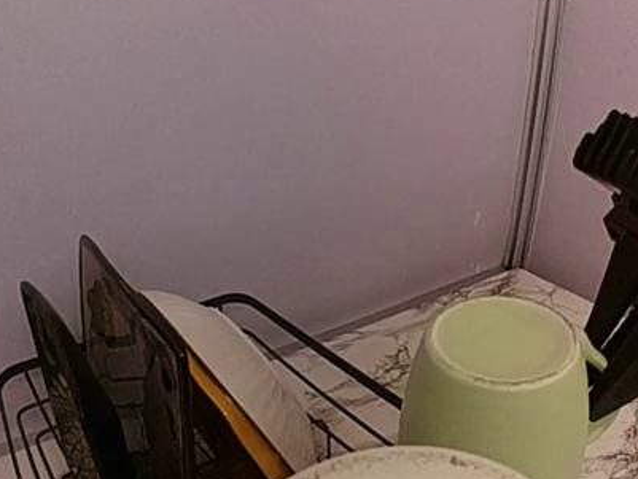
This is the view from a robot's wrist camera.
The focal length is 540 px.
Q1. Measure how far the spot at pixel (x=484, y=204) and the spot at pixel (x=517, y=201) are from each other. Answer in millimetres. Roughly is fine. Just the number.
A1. 86

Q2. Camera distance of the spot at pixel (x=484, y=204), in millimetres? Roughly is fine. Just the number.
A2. 804

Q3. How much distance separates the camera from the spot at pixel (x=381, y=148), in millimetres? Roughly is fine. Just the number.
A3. 653

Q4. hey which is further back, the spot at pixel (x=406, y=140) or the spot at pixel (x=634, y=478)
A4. spot at pixel (x=406, y=140)

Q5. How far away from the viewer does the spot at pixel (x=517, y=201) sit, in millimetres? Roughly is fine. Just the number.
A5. 848

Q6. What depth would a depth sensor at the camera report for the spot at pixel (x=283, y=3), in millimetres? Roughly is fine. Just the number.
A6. 515

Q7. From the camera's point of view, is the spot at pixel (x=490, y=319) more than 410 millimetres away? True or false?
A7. False.

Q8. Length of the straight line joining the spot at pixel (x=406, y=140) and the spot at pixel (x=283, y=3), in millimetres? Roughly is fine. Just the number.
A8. 244

